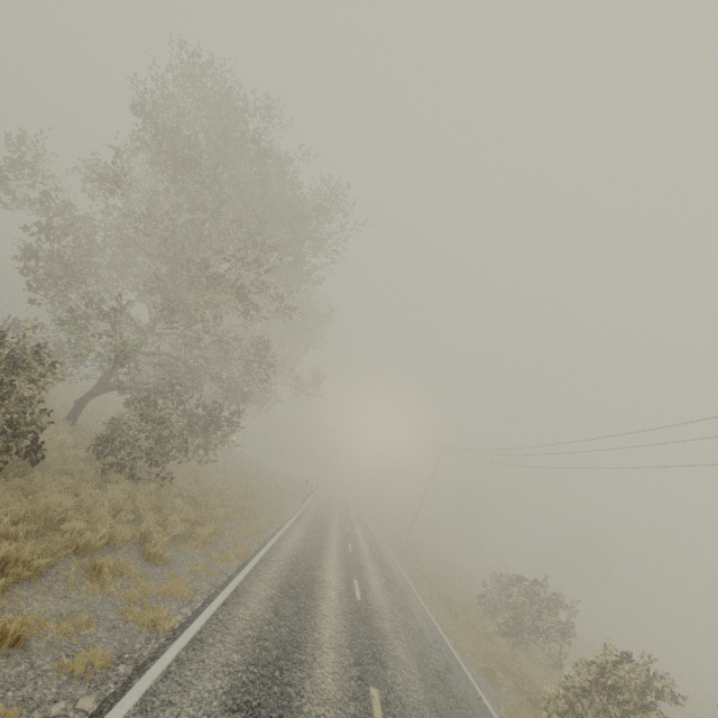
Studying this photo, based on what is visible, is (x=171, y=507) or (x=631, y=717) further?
(x=171, y=507)

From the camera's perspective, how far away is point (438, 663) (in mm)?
10195

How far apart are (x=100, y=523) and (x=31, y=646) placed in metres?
4.28

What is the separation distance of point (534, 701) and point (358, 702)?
8472mm

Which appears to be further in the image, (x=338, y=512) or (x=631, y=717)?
(x=338, y=512)

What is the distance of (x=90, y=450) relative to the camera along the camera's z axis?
13.8m

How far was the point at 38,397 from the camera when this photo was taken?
868 cm

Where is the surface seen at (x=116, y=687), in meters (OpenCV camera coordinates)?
(-3.19, 4.31, 4.71)

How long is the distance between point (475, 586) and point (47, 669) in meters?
33.2

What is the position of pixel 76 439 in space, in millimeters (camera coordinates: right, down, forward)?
(-11912, 3386, 15156)

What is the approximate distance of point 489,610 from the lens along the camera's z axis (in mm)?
20031

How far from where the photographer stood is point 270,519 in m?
18.4

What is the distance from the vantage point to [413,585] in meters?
19.8

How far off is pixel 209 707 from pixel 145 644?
1.67m

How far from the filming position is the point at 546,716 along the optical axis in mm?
9000

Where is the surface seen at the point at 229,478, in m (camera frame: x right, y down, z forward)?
(-8.27, 7.63, 22.92)

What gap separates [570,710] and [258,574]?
28.5ft

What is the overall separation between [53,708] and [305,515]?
21.1 meters

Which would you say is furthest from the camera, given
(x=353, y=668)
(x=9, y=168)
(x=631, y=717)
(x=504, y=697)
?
(x=9, y=168)

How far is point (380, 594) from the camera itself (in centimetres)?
1409

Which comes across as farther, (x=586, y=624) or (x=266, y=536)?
(x=586, y=624)

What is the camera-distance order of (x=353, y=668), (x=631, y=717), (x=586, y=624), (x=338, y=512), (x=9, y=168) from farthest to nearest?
1. (x=586, y=624)
2. (x=338, y=512)
3. (x=9, y=168)
4. (x=631, y=717)
5. (x=353, y=668)
